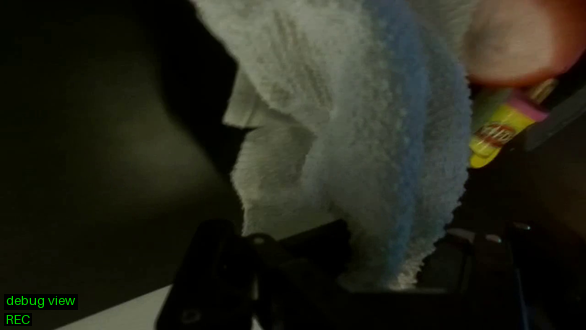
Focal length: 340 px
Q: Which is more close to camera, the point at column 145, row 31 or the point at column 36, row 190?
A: The point at column 145, row 31
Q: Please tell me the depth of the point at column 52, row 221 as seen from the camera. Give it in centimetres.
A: Approximately 19.6 centimetres
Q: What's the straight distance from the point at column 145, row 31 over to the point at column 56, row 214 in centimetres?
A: Approximately 12.2 centimetres
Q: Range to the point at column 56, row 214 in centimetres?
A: Approximately 19.4 centimetres
